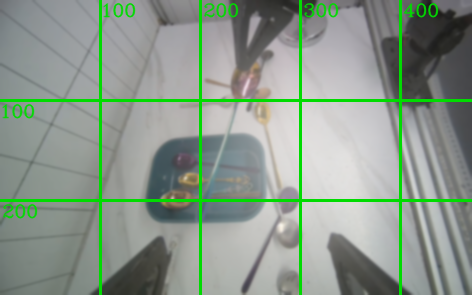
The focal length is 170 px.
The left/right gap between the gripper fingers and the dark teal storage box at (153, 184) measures 19.0 cm to the left.
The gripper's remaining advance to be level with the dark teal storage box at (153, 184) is 21.5 cm.
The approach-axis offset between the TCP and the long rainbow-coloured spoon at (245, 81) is 13.9 cm.
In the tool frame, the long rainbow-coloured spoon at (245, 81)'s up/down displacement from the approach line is 6.6 cm up.
